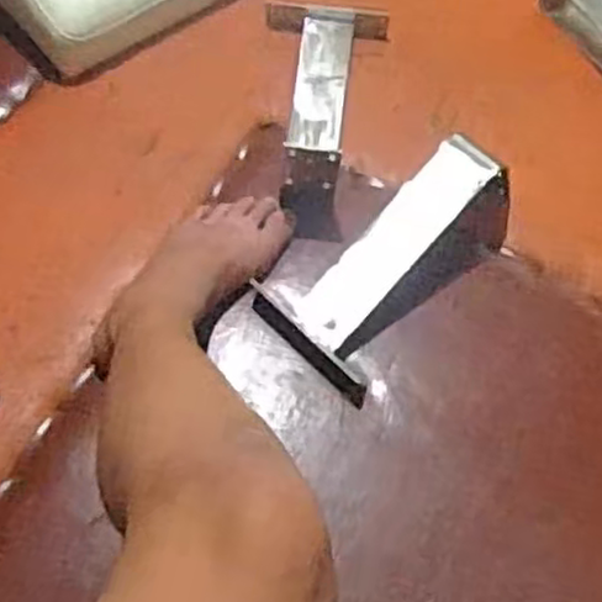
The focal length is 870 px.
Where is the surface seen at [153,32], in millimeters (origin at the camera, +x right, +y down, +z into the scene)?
(-174, -316, 1015)

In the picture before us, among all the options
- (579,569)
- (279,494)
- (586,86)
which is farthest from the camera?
(586,86)

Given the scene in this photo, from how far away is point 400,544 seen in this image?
2.526 ft

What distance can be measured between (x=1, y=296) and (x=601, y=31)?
2.408 feet

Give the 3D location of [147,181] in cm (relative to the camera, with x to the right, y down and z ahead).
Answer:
(-16.3, -12.7, 92.3)

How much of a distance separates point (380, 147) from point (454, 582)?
465 mm

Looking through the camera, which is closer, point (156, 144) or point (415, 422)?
point (415, 422)

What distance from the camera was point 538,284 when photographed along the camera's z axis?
2.912ft

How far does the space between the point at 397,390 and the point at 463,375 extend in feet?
0.21

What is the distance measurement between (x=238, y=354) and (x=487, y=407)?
24.1 cm

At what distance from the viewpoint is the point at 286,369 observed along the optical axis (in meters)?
0.84

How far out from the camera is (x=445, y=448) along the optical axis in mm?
808

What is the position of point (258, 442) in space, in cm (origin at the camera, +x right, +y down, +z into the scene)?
(-2.3, 7.5, 47.0)

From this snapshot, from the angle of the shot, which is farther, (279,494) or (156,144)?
(156,144)

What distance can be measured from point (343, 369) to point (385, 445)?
0.269 feet

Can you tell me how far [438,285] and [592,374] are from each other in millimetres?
171

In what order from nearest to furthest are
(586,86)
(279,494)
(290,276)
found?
1. (279,494)
2. (290,276)
3. (586,86)

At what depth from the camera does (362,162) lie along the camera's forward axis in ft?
3.15

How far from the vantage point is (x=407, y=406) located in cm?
82.6

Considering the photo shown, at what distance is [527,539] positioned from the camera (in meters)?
0.78

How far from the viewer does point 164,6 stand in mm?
1010

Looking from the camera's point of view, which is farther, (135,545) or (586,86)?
(586,86)

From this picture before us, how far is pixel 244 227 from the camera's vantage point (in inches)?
33.90
